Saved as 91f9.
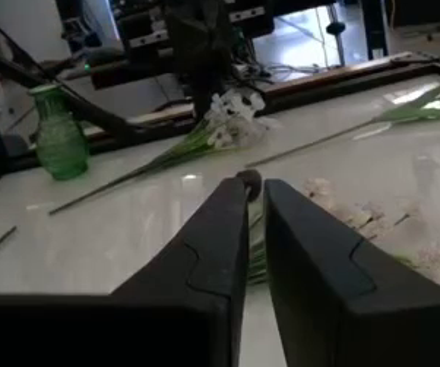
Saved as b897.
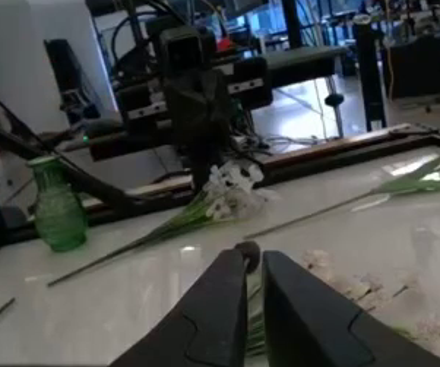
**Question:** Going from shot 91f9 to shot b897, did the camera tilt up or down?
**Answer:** up

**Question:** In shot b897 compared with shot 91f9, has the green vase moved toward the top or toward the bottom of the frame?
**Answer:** toward the bottom

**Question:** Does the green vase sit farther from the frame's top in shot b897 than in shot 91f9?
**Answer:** yes

